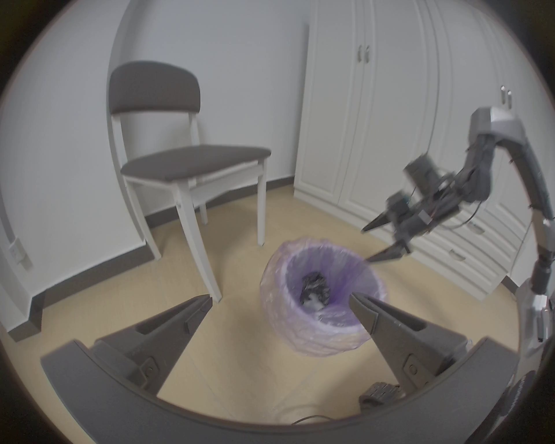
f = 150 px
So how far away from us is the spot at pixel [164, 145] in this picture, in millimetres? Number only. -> 604
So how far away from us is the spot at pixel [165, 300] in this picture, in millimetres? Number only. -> 414
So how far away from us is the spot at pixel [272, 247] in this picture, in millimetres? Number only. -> 710
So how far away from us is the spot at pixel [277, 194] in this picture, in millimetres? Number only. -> 1251
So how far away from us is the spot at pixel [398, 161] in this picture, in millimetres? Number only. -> 596
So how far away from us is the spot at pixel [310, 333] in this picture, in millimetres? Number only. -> 207
